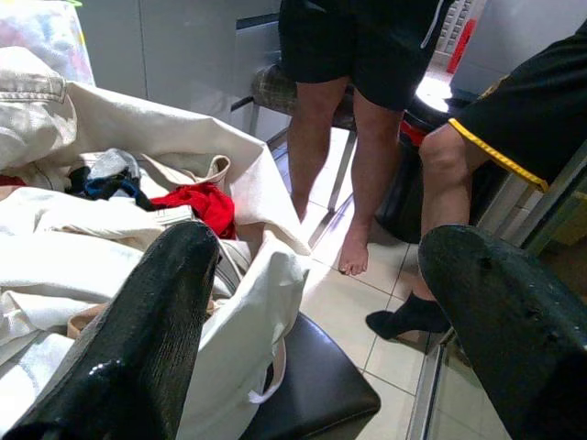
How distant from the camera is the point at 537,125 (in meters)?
0.634

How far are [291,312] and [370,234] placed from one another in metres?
0.947

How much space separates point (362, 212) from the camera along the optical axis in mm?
1098

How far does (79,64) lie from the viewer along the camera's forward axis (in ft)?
1.776

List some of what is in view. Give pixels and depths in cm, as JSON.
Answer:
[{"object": "low black stool", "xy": [312, 393], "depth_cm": 51.7}]

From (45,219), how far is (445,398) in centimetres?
86.1

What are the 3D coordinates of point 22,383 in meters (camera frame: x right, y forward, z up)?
(-0.152, 0.210, -0.094)

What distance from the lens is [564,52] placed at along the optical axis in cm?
60.0

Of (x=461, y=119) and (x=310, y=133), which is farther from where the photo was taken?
(x=310, y=133)

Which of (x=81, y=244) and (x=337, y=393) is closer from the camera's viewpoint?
(x=81, y=244)

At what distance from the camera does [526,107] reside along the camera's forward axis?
635 mm

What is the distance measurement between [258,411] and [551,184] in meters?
0.631

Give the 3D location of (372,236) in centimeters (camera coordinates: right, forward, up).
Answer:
(26.3, 122.5, -6.4)

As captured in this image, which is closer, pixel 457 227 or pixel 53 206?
pixel 457 227

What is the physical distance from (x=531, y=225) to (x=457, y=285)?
73.1 cm

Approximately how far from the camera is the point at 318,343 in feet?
1.911

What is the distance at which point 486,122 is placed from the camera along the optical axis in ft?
2.201

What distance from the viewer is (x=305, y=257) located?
0.325 meters
